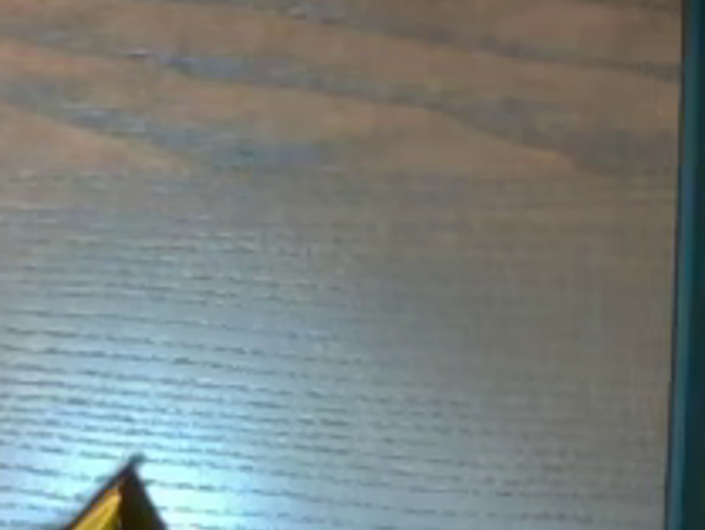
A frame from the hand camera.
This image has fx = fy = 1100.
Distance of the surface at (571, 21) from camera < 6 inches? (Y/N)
N
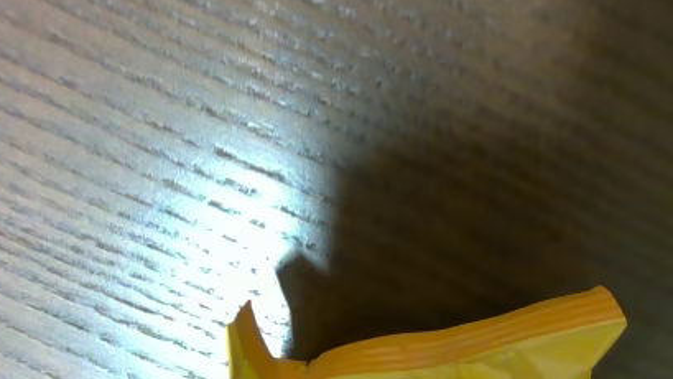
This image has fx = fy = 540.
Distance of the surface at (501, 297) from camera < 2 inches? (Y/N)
N
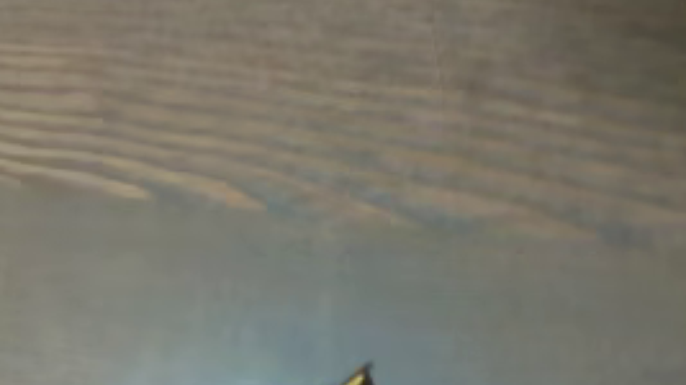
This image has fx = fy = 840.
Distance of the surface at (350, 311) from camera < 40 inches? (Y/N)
Y
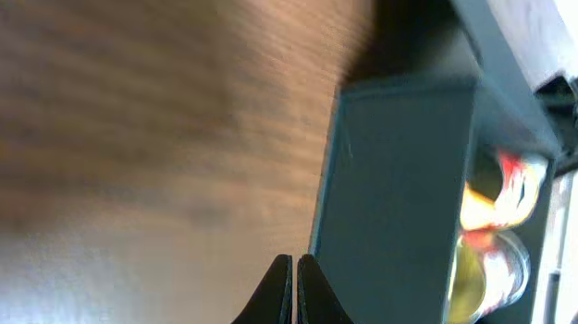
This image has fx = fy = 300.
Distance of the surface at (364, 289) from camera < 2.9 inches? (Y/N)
N
